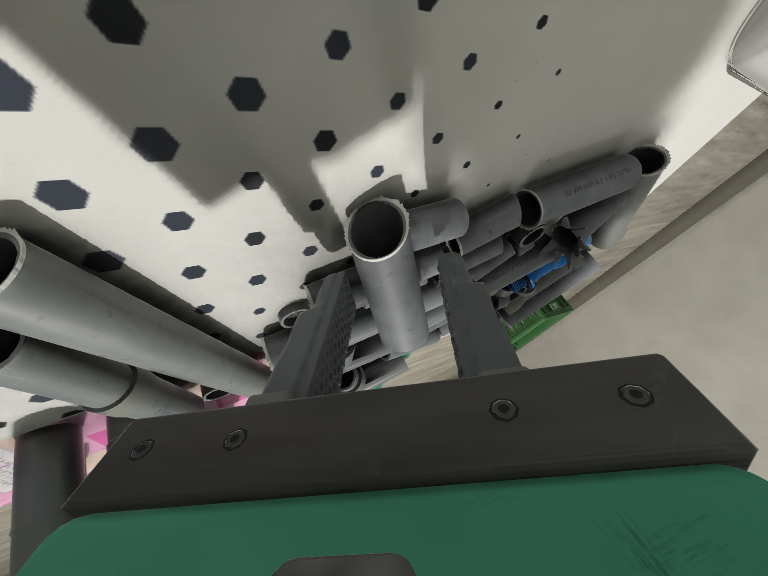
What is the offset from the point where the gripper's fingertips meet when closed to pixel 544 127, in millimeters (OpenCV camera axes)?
(74, -76, 9)

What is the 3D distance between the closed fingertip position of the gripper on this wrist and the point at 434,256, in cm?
4.1

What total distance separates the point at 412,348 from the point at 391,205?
73 mm

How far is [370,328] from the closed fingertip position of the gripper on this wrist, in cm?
6.3

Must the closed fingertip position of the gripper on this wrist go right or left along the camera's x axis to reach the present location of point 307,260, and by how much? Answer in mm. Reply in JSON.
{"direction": "left", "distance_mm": 43}

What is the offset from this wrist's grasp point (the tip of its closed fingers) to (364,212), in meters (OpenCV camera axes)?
(-0.014, -0.031, -0.005)

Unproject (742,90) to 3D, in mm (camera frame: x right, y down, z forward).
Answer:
(251, -138, 230)

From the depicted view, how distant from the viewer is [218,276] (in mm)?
143

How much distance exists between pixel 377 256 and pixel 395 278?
2.5cm

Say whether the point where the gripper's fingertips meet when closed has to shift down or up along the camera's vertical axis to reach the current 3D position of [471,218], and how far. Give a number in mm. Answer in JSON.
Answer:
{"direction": "up", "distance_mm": 37}

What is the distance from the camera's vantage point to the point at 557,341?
8.183ft

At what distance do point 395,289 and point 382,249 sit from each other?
0.085ft

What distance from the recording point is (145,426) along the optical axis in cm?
7.2

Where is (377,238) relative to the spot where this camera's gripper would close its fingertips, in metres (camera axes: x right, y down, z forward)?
(-0.008, -0.021, 0.005)

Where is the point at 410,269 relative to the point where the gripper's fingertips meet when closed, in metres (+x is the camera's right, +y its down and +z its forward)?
(0.007, -0.005, -0.007)

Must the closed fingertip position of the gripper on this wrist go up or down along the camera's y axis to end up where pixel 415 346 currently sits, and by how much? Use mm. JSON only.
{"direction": "down", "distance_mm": 33}

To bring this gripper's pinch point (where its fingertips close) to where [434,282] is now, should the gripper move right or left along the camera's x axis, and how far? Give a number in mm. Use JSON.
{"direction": "right", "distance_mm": 29}

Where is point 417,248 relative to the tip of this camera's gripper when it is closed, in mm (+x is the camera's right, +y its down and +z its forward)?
(11, -16, 7)

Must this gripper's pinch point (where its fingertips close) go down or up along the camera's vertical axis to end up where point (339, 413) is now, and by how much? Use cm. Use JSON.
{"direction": "down", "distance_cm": 2.7}

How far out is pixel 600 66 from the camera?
145mm
